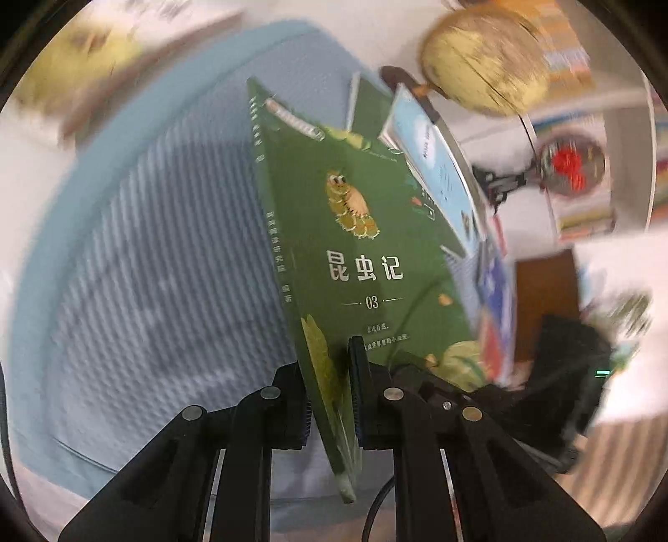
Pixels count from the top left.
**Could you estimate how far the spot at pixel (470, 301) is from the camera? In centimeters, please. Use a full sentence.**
Along the camera's viewing axis, the spot at pixel (470, 301) is 32.6 centimeters out.

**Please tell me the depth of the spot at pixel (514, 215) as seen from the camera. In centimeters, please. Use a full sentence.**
Measured from the camera, the spot at pixel (514, 215) is 59.7 centimeters away.

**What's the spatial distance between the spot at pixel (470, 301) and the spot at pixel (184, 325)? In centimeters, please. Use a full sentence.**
Measured point to point, the spot at pixel (470, 301) and the spot at pixel (184, 325) are 34.6 centimeters apart.

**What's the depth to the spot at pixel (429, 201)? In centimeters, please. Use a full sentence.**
In camera coordinates, the spot at pixel (429, 201) has a depth of 24.5 centimeters.

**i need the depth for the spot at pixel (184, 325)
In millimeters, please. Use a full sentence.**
The camera sees the spot at pixel (184, 325) at a depth of 110 millimeters.

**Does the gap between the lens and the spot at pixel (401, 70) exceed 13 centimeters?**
Yes

